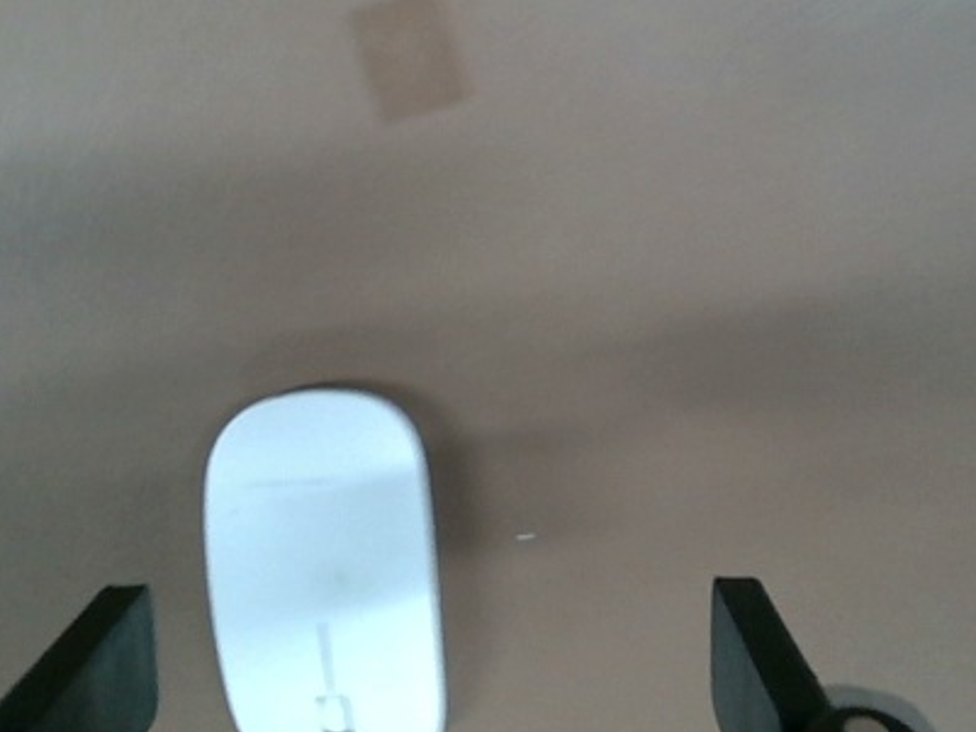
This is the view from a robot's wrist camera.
**Give the distance from the end effector fingertips to the white oval mouse at (320, 526). I need it in cm.**
Approximately 10 centimeters.

